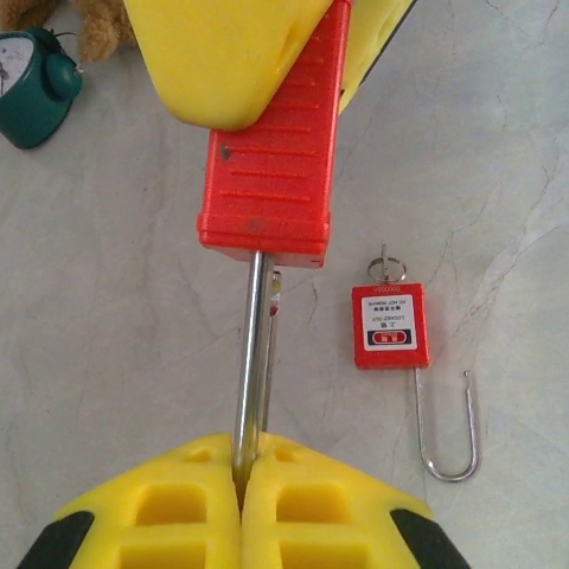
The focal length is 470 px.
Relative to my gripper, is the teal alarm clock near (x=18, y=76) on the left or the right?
Left
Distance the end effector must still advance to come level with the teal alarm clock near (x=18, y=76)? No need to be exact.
347 millimeters
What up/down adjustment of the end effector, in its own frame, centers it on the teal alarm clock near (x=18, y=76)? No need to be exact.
Up 61 millimeters
